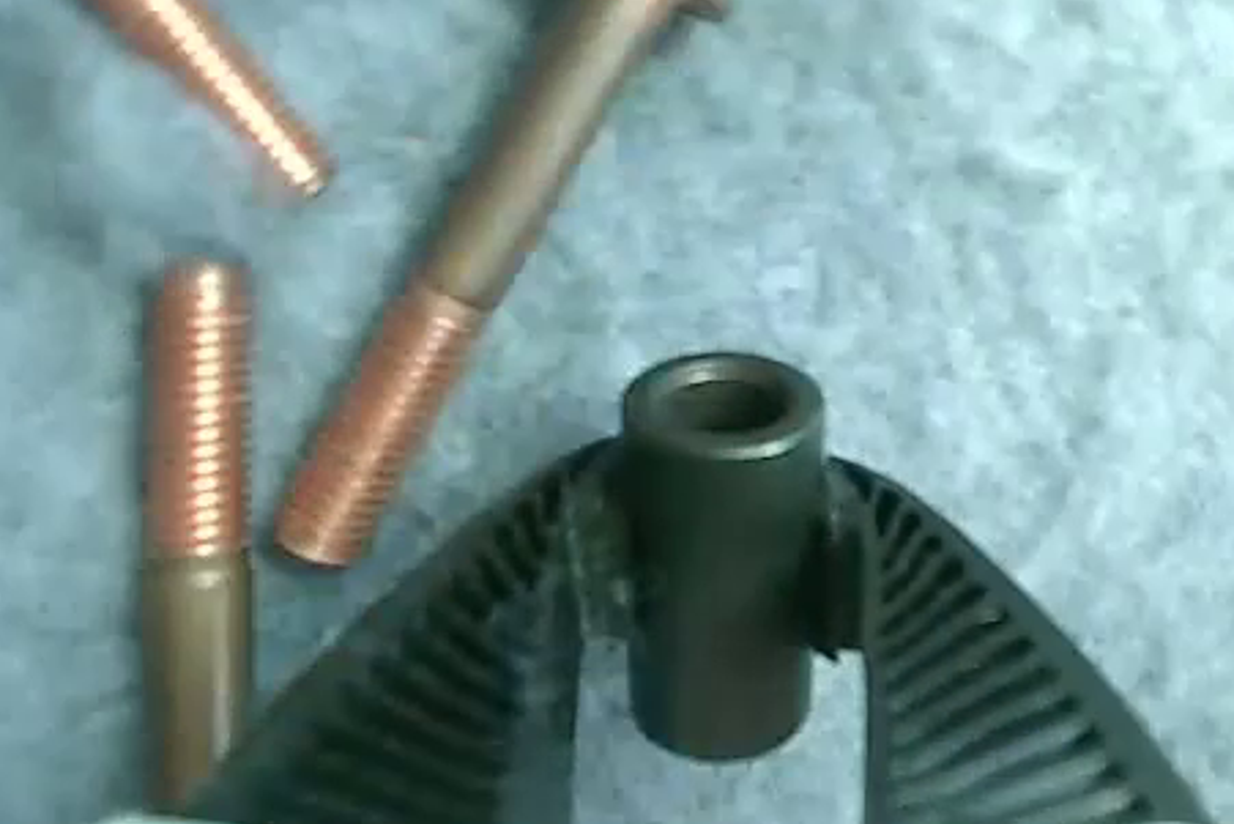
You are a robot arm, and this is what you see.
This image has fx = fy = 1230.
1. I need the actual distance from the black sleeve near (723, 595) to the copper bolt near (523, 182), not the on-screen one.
~44 mm
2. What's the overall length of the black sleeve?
~38 mm
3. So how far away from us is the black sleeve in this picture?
~109 mm
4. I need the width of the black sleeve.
~18 mm
